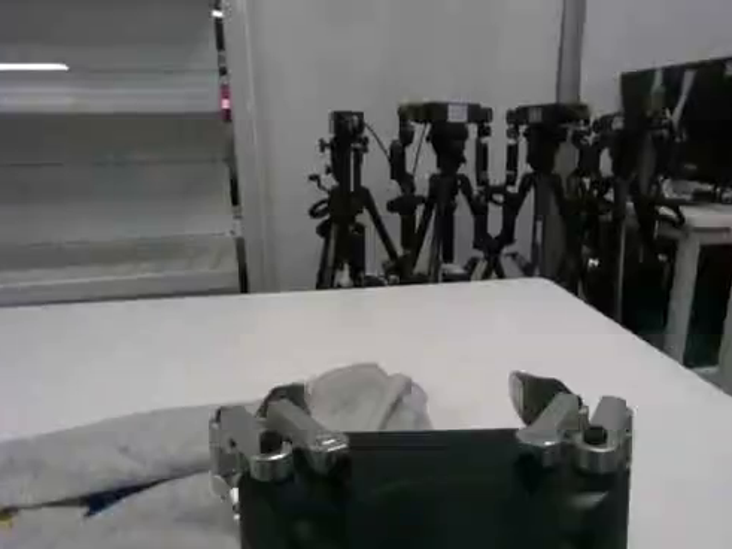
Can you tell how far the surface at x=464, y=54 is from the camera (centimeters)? 164.0 centimeters
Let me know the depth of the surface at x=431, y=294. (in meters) 0.691 meters
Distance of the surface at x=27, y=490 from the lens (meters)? 0.326 meters
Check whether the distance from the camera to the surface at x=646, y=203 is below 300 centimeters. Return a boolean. True
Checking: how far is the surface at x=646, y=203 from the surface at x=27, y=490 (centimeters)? 134.4 centimeters
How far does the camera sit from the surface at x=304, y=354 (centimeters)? 51.6 centimeters
